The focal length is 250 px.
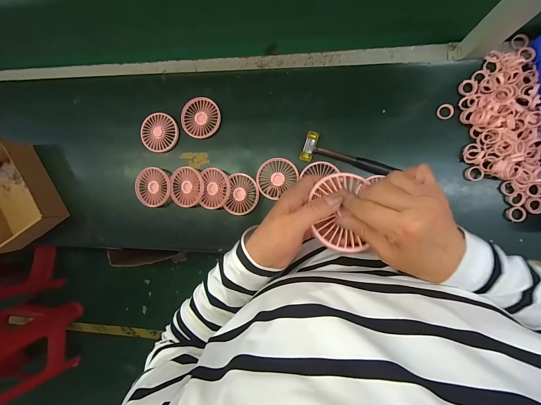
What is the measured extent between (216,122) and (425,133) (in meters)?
0.43

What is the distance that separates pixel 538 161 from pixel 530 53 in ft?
0.65

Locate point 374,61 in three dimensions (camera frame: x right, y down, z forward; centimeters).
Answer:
(21.5, -29.0, 52.0)

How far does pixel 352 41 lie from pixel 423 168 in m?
0.48

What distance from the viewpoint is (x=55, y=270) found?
129.1cm

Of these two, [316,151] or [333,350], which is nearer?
[333,350]

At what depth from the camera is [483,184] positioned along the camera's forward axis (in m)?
0.49

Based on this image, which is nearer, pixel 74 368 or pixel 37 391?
pixel 37 391

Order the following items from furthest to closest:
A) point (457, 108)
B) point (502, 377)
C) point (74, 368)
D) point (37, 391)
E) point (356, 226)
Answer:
point (74, 368), point (37, 391), point (457, 108), point (356, 226), point (502, 377)

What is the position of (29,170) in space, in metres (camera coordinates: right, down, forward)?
(-0.573, -0.077, 0.602)

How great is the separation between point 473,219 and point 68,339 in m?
1.77

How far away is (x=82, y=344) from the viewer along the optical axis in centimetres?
132.3

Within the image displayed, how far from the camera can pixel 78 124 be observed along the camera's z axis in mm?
631

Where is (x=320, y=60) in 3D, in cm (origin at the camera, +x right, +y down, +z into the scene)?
(10.6, -29.9, 53.3)

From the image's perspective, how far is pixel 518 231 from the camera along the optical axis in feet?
1.59

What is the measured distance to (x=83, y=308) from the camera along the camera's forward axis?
4.459ft

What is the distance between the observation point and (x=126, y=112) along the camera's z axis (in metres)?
0.62

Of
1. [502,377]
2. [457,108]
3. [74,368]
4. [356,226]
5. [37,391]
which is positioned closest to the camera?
[502,377]

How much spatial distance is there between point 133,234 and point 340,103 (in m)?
0.56

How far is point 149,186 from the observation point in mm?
581

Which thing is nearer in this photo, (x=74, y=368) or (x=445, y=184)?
(x=445, y=184)

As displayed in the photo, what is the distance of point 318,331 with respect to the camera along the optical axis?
0.642 feet

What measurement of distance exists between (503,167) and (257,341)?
53.4 cm
